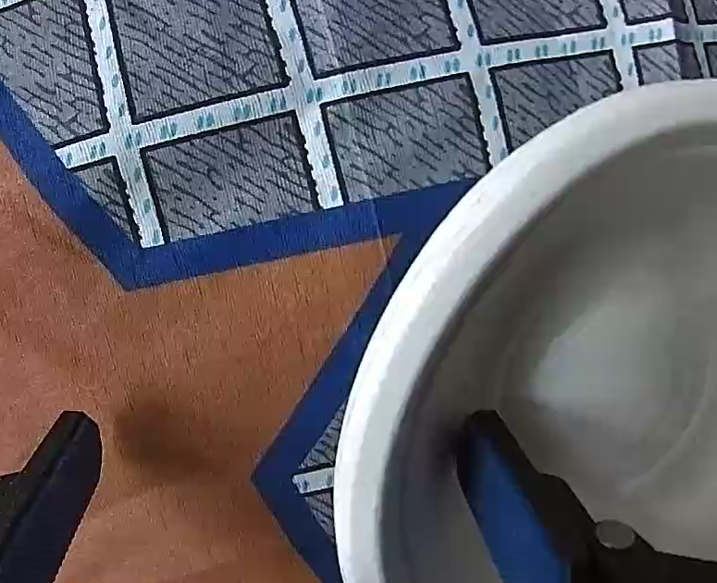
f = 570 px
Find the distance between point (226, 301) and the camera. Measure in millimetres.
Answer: About 337mm.
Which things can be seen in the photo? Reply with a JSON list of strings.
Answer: ["white round container", "patterned cloth", "gripper fingers"]
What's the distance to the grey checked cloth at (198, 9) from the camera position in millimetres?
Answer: About 298mm.
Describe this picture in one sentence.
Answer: A dark two-fingered gripper is at the rim of a white round container, which sits on a cloth patterned in orange-brown, blue and grey.
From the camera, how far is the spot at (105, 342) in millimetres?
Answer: About 334mm.
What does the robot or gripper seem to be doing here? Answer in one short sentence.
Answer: It seems to be gripping or about to grip the rim of a round container.
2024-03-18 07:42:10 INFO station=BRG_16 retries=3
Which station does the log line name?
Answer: BRG_16
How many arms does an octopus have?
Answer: Eight arms
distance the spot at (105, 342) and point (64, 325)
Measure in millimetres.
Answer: About 30mm.
